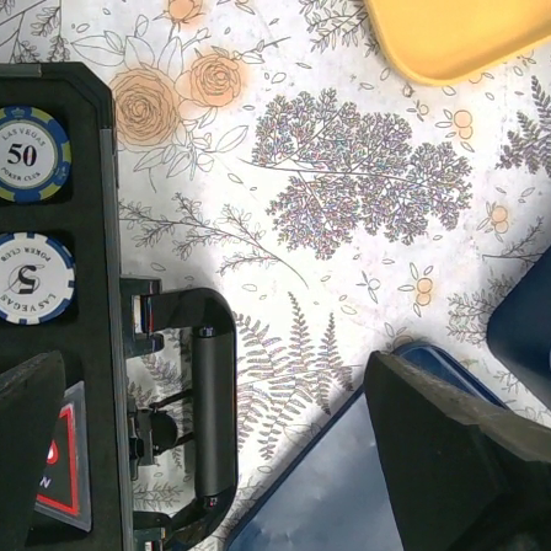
Q1. If the gripper moves 33 centimeters in the direction it points, is it still short of the yellow tray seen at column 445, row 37, or not?
1: Yes
2: No
A1. 2

Q2. lateral delta fingertips to the yellow tray
1: right: 12 centimeters
2: left: 12 centimeters
A2. 1

